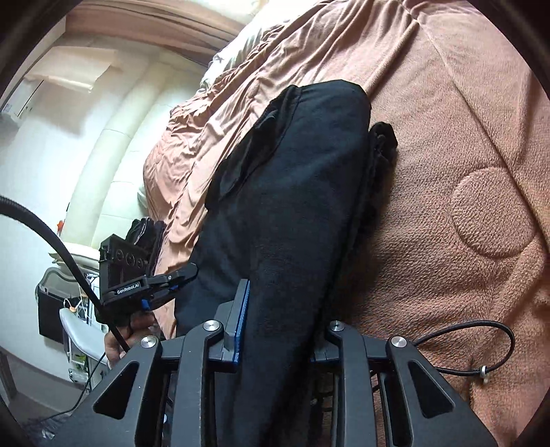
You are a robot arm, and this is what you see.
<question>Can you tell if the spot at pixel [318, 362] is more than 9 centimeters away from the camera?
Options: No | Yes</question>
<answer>No</answer>
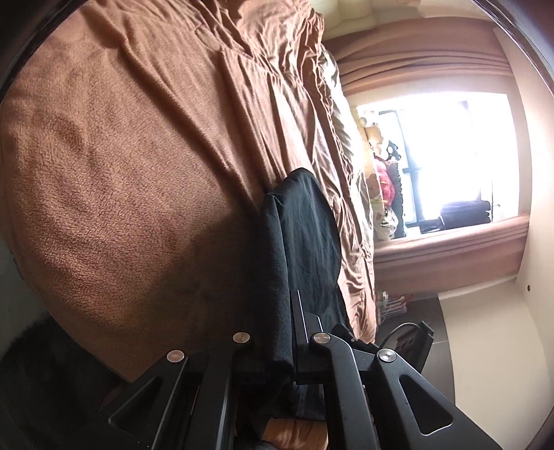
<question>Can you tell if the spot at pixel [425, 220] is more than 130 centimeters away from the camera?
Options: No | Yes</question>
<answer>Yes</answer>
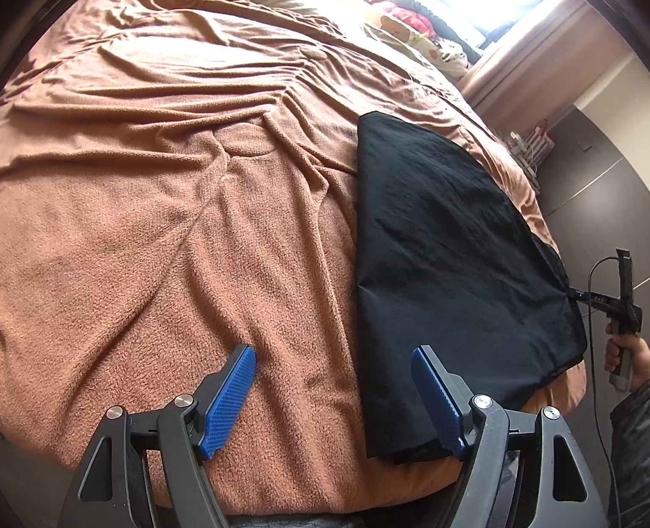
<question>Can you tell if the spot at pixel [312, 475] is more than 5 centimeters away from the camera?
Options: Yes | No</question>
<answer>Yes</answer>
